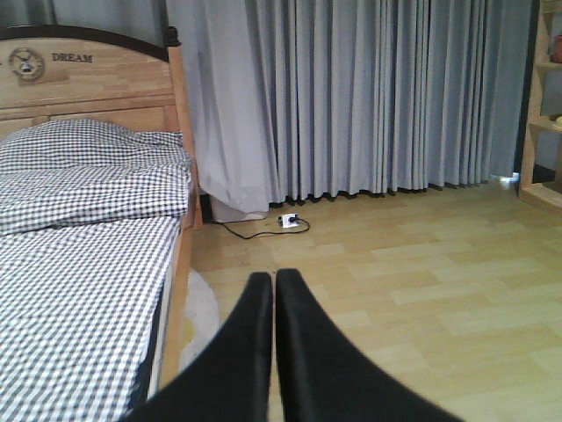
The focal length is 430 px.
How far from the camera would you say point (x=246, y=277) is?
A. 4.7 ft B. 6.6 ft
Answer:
B.
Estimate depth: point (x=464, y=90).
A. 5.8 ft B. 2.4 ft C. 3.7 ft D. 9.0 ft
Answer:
D.
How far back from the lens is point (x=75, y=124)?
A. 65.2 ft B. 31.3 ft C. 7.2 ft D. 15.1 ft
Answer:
C.
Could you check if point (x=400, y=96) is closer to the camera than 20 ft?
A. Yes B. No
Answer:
A.
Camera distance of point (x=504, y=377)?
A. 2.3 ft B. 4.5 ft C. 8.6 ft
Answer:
B.
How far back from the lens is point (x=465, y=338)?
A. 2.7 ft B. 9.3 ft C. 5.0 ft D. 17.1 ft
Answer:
C.
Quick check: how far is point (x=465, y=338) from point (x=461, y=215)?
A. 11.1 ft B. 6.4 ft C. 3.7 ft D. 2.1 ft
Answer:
C.
